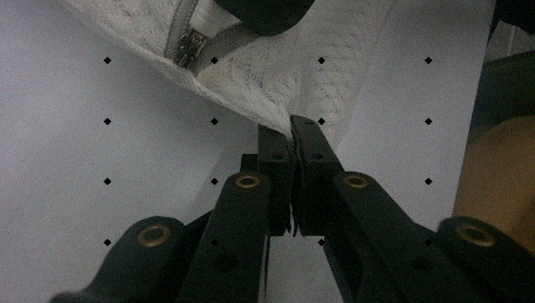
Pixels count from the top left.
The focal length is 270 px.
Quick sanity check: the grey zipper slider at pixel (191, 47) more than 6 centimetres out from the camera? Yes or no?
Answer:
yes
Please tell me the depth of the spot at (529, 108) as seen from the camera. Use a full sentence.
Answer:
Relative to the camera, the spot at (529, 108) sits at a depth of 20.4 centimetres.
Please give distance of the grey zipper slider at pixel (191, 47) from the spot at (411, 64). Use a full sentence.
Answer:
As the crow flies, the grey zipper slider at pixel (191, 47) to the spot at (411, 64) is 12.3 centimetres.
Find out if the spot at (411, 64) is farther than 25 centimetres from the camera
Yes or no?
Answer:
no
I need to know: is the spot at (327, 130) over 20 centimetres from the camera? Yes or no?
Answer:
no
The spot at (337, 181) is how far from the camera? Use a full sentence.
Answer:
The spot at (337, 181) is at a depth of 7.4 centimetres.
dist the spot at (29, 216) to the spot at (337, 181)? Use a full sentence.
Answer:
As the crow flies, the spot at (29, 216) to the spot at (337, 181) is 9.9 centimetres.
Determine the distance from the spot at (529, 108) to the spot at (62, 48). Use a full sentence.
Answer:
The actual distance between the spot at (529, 108) and the spot at (62, 48) is close to 29.5 centimetres.
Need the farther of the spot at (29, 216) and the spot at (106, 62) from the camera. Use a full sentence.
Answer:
Ranking the spot at (29, 216) and the spot at (106, 62) by depth, the farther comes out as the spot at (106, 62).
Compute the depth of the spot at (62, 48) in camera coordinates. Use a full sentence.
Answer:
From the viewpoint of this photo, the spot at (62, 48) is 10.9 centimetres away.
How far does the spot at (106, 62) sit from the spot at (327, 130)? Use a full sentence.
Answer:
The direct distance between the spot at (327, 130) and the spot at (106, 62) works out to 9.7 centimetres.
